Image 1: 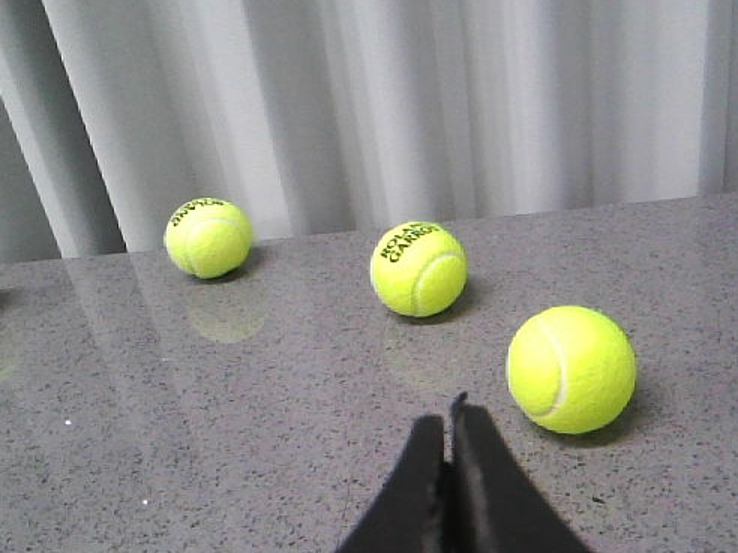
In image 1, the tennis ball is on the right.
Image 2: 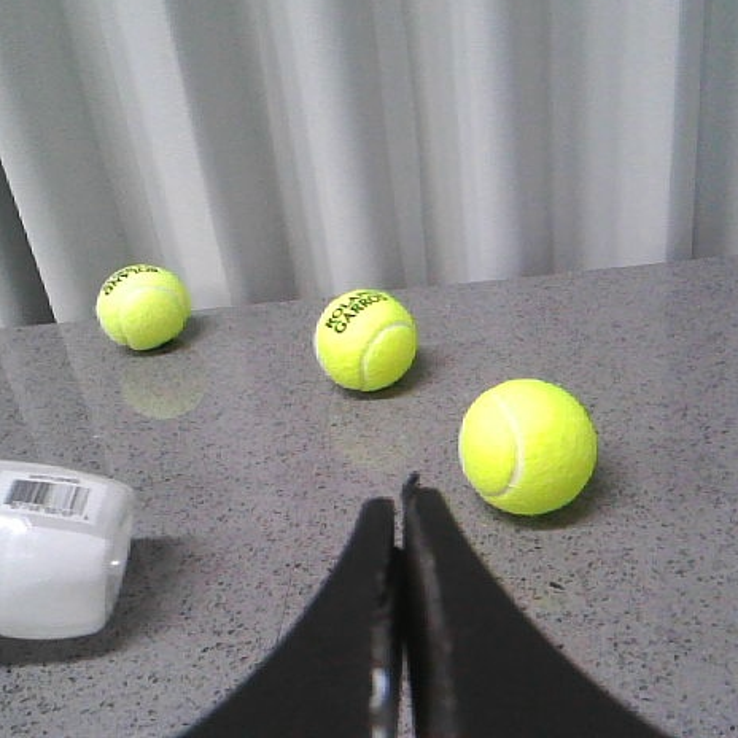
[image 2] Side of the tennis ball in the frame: right.
